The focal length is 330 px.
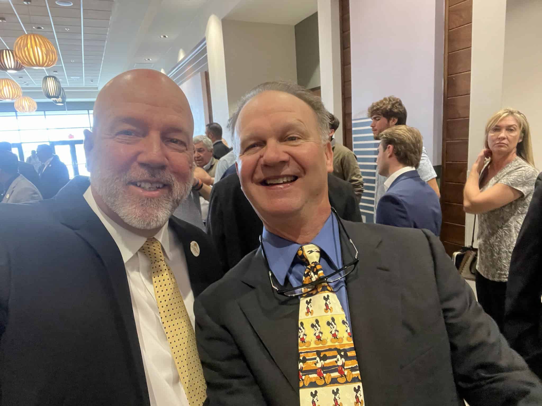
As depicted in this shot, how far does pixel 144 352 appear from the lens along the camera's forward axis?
96 cm

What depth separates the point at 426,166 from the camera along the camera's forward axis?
2.64 meters

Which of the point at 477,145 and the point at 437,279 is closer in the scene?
the point at 437,279

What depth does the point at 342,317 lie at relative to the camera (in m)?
0.90

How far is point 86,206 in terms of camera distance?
1024 millimetres

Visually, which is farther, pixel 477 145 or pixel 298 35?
pixel 298 35

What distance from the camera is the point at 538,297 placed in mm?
1374

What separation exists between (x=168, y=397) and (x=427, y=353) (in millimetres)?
724

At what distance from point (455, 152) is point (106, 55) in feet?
31.5

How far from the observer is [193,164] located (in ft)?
4.13

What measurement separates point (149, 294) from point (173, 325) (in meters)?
0.12

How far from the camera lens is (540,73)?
2.85 m

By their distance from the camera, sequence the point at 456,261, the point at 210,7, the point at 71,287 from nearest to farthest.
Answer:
the point at 71,287
the point at 456,261
the point at 210,7

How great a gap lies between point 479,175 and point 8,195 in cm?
409

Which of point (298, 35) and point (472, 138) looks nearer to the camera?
point (472, 138)

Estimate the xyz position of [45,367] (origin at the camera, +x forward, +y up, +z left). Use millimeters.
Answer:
(782, -386, 531)

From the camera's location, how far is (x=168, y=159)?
1.10 meters

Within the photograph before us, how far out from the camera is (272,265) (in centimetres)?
102

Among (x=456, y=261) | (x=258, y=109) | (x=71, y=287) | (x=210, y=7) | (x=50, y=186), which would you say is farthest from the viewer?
(x=210, y=7)

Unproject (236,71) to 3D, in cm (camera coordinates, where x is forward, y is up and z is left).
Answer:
(616, 243, 63)

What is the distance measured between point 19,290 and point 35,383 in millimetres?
217

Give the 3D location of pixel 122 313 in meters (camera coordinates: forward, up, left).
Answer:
(0.90, -0.30, 0.40)

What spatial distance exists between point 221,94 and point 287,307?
6.09 metres
